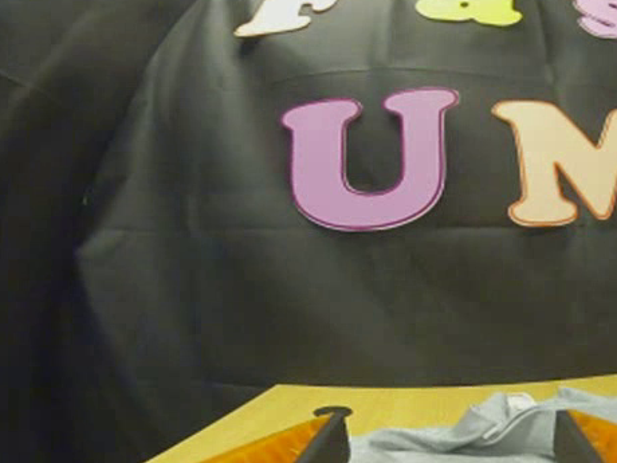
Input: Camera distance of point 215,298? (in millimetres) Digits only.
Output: 727
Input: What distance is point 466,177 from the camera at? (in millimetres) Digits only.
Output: 644
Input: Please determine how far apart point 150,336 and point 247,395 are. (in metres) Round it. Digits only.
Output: 0.21
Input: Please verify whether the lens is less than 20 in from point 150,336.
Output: no
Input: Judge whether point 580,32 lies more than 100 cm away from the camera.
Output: no
